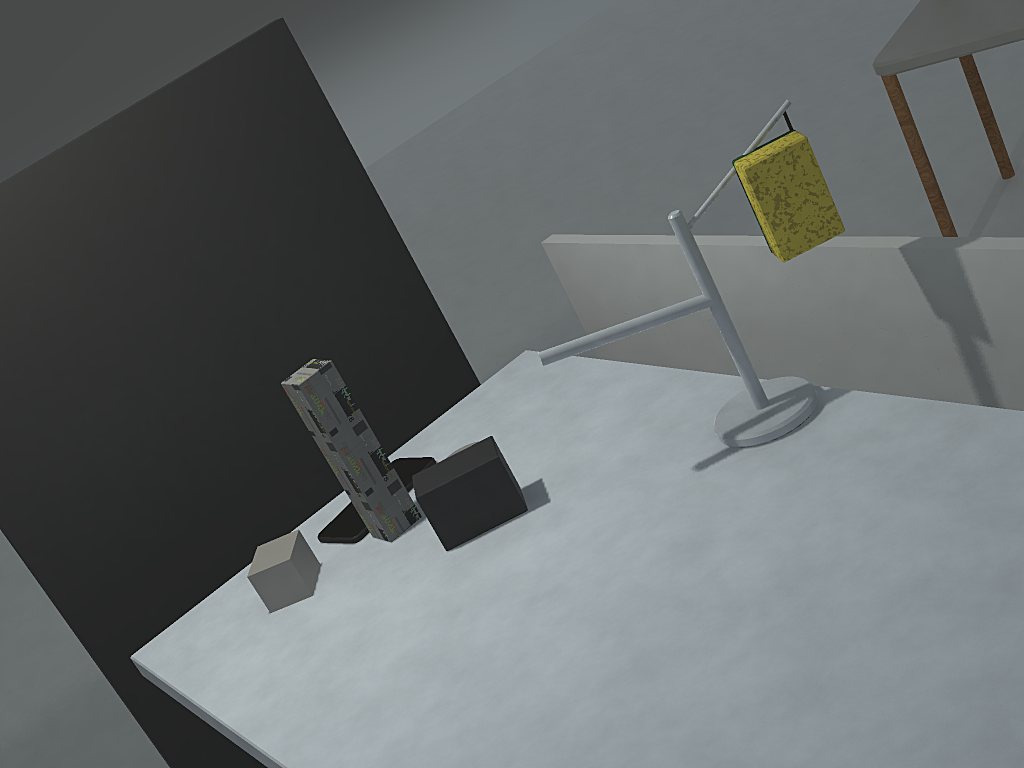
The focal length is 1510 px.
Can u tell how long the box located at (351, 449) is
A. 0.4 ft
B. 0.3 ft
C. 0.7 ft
C. 0.7 ft
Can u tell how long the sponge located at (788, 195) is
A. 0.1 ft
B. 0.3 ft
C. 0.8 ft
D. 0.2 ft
B. 0.3 ft
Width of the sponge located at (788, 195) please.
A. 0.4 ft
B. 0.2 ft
B. 0.2 ft
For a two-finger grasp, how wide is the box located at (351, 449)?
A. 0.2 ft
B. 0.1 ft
A. 0.2 ft
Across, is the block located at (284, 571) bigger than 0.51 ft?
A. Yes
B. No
B. No
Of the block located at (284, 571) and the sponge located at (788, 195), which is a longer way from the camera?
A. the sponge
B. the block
B. the block
